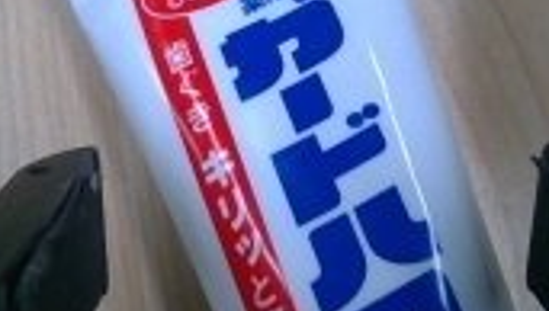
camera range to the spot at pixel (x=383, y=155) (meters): 0.11
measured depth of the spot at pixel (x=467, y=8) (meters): 0.14
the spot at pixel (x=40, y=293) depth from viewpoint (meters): 0.07
